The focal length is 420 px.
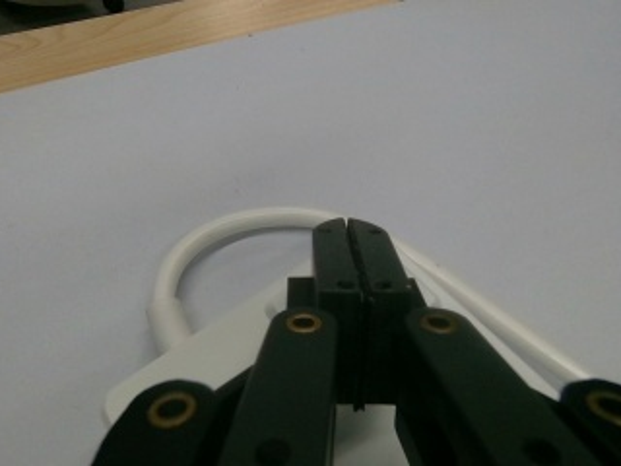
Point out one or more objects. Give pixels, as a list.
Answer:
- white cable (204, 235)

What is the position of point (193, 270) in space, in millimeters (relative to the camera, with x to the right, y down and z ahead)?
(-39, 13, 141)

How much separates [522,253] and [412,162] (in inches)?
2.23

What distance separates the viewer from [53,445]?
10.8 cm

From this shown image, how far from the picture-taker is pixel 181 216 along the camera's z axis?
15.4 cm

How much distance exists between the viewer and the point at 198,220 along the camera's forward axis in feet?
0.504

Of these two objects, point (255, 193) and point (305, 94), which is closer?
point (255, 193)

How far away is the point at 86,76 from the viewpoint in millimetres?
199

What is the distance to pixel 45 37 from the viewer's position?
0.252 m

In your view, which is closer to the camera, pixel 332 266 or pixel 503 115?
pixel 332 266

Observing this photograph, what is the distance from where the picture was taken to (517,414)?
54mm

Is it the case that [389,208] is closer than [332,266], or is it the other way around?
[332,266]

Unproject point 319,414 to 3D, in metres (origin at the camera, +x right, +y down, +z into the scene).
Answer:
(0.001, 0.023, 0.053)

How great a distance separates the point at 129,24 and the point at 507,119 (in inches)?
9.21

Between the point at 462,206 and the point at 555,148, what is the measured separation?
0.204 ft

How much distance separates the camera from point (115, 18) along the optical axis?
269 mm

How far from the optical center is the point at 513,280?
0.147m
